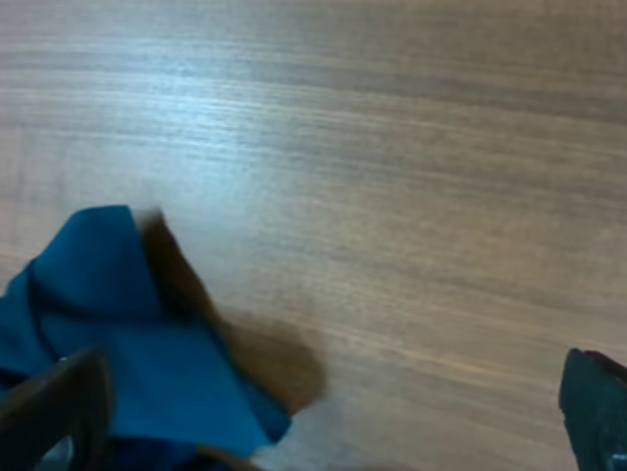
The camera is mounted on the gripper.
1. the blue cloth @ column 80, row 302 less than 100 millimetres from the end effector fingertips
Nope.
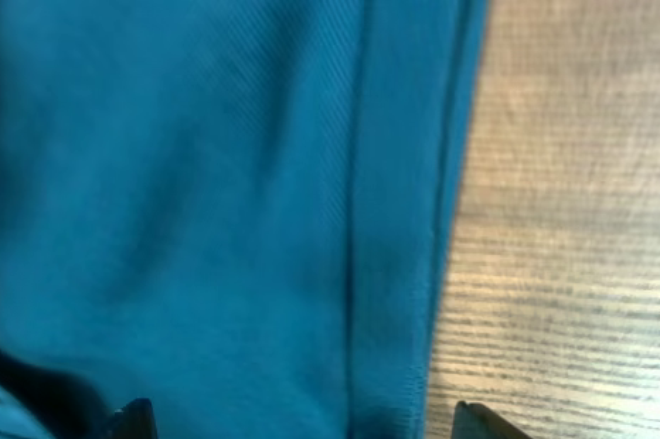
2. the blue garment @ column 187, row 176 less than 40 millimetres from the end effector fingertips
Nope.
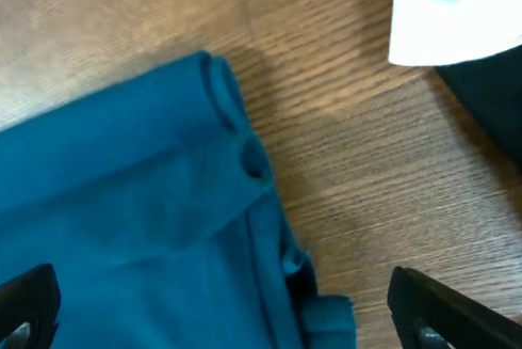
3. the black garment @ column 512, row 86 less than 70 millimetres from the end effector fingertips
Nope.
